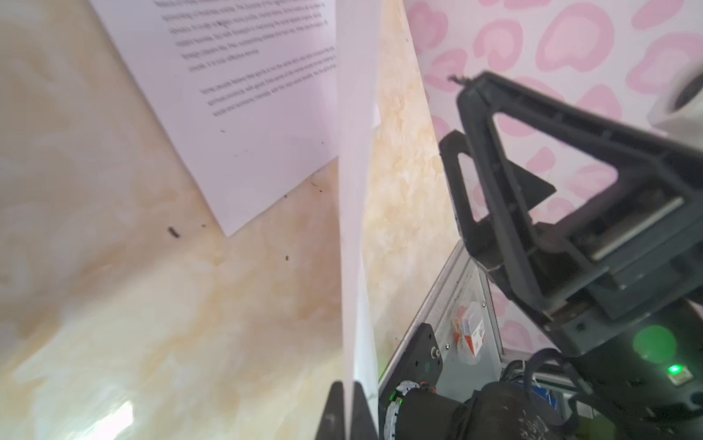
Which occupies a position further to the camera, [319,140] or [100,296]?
[319,140]

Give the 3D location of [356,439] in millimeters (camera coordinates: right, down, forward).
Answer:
(1, 47, 68)

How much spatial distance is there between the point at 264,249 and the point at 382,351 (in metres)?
0.170

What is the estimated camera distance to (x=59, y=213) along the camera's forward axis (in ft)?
0.418

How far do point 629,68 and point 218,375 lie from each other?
1.600 feet

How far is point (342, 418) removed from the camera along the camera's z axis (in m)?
0.075

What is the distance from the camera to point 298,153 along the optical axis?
0.232 metres

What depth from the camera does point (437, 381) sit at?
369mm

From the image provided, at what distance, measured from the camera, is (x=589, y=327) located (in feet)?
0.371

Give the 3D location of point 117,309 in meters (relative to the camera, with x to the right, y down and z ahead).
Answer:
(-0.113, 0.041, 0.141)

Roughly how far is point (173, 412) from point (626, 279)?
8.15 inches

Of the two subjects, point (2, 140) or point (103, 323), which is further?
point (103, 323)

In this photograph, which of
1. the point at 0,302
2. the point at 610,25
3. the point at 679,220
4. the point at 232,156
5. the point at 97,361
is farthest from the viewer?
the point at 610,25

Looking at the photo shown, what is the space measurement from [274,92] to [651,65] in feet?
1.321

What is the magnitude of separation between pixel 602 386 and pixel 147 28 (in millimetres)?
283

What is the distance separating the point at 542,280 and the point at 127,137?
191 millimetres

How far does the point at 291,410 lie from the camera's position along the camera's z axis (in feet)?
0.701

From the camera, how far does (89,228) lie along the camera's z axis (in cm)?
13.5

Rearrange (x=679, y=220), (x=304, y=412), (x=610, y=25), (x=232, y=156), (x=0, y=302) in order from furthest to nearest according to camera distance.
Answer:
(x=610, y=25), (x=304, y=412), (x=232, y=156), (x=0, y=302), (x=679, y=220)

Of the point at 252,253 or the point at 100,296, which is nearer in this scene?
the point at 100,296

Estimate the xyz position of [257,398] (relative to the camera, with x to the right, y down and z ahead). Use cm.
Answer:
(-6.2, 11.0, 19.4)

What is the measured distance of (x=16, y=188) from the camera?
118mm

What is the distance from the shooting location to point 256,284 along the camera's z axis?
0.651 feet
